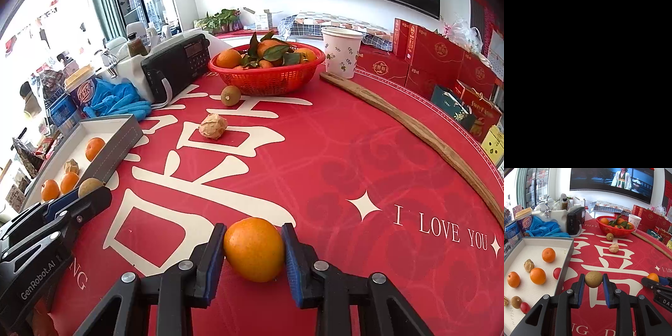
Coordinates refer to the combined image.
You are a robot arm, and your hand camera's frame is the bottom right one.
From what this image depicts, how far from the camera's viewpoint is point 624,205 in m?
1.449

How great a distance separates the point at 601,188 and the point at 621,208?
2.008 feet

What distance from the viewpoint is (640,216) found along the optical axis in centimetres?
102.7

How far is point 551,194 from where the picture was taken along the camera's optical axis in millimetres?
1365

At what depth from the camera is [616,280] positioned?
15.5 cm

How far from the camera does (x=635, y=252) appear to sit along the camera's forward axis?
23.0 cm

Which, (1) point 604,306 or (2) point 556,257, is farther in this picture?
(2) point 556,257

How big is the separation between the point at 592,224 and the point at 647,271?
322 millimetres

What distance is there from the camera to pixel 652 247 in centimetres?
26.4

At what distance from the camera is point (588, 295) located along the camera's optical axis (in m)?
0.131

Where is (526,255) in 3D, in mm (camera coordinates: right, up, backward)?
(-198, -9, -196)

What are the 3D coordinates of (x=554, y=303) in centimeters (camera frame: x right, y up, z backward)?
(-3.6, -5.2, -6.4)

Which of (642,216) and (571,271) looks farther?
(642,216)

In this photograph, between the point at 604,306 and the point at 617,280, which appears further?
the point at 617,280

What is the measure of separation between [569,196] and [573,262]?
1.955m

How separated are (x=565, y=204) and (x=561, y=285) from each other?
24.4 cm

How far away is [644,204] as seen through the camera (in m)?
1.254

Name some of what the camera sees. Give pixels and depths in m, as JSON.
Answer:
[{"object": "wooden stick", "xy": [659, 250], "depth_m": 0.247}, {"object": "paper cup", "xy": [634, 221], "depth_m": 0.321}, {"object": "black radio", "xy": [576, 223], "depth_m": 0.258}, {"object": "husked fruit", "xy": [613, 248], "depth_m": 0.211}, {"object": "loose kiwi", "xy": [609, 236], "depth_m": 0.260}, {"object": "brown-green kiwi", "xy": [594, 278], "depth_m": 0.103}]
